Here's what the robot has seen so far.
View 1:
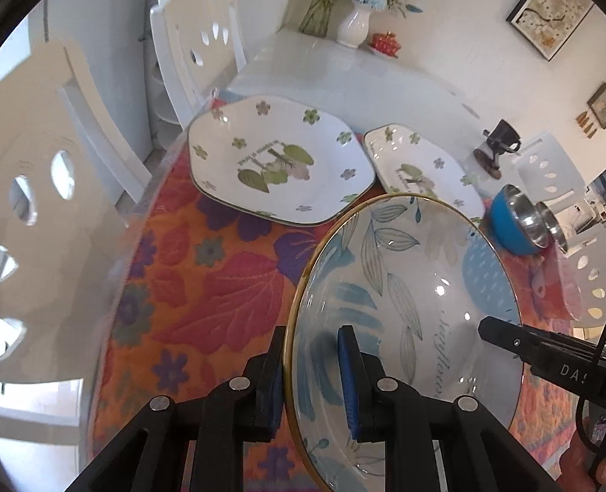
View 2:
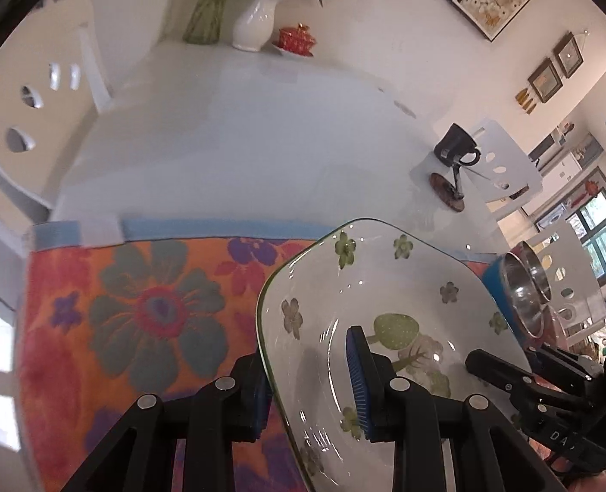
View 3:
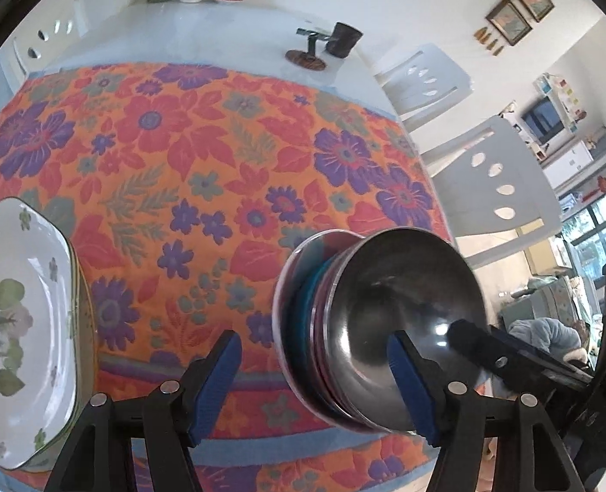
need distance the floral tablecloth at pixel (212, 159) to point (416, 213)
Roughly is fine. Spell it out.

twenty-six centimetres

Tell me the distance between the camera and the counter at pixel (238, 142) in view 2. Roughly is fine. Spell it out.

twenty-eight centimetres

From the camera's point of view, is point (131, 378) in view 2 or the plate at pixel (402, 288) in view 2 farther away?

the plate at pixel (402, 288) in view 2

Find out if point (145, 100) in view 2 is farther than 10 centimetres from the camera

yes

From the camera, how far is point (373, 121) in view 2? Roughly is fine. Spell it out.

forty-eight centimetres

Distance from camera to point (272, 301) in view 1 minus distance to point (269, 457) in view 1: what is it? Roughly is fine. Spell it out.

six centimetres

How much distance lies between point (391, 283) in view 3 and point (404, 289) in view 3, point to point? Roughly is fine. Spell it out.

one centimetre

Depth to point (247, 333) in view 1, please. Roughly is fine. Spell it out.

eighteen centimetres

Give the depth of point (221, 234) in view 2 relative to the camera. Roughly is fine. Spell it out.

twenty centimetres

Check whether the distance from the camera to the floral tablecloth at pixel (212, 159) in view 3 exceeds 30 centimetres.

no

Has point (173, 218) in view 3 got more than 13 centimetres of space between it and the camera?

yes

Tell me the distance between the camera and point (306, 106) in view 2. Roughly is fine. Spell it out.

forty centimetres

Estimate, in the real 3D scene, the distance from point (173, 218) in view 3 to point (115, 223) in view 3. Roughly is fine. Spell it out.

five centimetres

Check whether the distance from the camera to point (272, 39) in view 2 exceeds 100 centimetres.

no

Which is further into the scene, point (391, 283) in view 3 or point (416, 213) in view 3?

point (416, 213) in view 3

